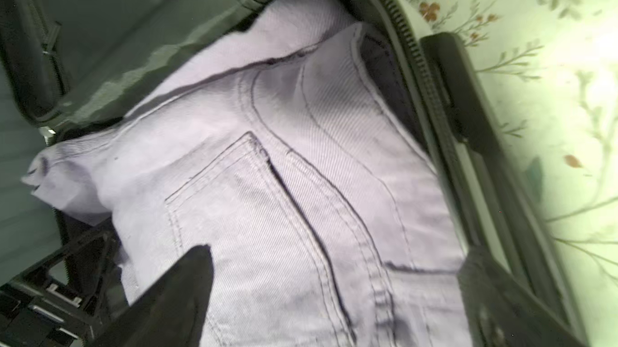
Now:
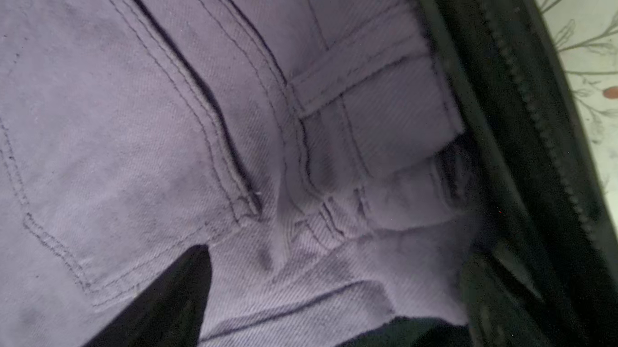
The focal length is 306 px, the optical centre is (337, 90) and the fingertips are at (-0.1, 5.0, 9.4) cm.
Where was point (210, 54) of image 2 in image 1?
[327, 223]
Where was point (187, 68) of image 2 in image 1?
[310, 230]
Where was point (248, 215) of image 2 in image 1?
[347, 345]
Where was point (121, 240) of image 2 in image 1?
[252, 325]
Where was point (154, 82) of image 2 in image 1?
[287, 232]
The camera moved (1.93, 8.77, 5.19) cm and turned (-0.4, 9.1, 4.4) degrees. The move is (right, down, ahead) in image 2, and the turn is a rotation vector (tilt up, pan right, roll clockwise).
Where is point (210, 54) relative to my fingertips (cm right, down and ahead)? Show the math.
Match in image 1: (327, 223)
Lens distortion: small
With the camera's turn undone = (327, 223) rotated by (0.4, -9.1, -4.4) degrees = (288, 225)
Shift in y = 225 - 54 = 171 px
Pixels from centre = 225 - 90 = 135 px
Depth = (focal length * move down - pixels from centre * move ahead) / shift = (306 * 8.77 - 135 * 5.19) / 171 = (2683.62 - 700.65) / 171 = 1982.97 / 171 = 11.6 cm
Right of the camera = (x - centre x) * depth / focal length = (210 - 337) * 11.6 / 306 = -4.8 cm
Down from the camera = (y - centre y) * depth / focal length = (54 - 90) * 11.6 / 306 = -1.4 cm
From the fingertips = (right, down, depth) - fingertips = (-4.8, -1.4, 11.6) - (-0.1, 5.0, 9.4) = (-4.7, -6.4, 2.2) cm
Between the fingers? no
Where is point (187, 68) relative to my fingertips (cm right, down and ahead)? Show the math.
Match in image 1: (310, 230)
Lens distortion: small, but non-square pixels can throw off triangulation
Depth ~ 11.7 cm
Right of the camera = (x - centre x) * depth / focal length = (187 - 337) * 11.7 / 306 = -5.7 cm
Down from the camera = (y - centre y) * depth / focal length = (68 - 90) * 11.7 / 306 = -0.8 cm
From the fingertips = (right, down, depth) - fingertips = (-5.7, -0.8, 11.7) - (-0.1, 5.0, 9.4) = (-5.6, -5.8, 2.3) cm
Between the fingers? no
